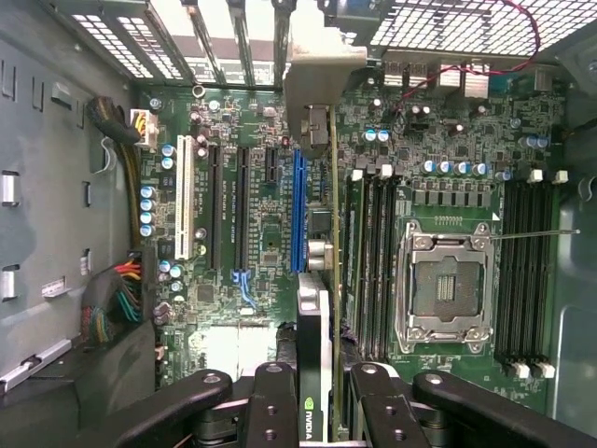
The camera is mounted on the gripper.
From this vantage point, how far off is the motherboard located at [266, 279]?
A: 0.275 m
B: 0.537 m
A
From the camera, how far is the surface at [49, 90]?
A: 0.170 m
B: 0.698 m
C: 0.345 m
A
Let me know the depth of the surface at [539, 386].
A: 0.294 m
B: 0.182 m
A
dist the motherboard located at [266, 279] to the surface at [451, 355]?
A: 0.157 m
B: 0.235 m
A
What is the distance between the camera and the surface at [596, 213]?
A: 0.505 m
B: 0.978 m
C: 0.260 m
C
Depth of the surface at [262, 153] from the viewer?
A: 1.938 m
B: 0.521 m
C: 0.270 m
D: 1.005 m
C
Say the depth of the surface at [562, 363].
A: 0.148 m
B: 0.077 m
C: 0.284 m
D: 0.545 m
C
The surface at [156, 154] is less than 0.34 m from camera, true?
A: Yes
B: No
A
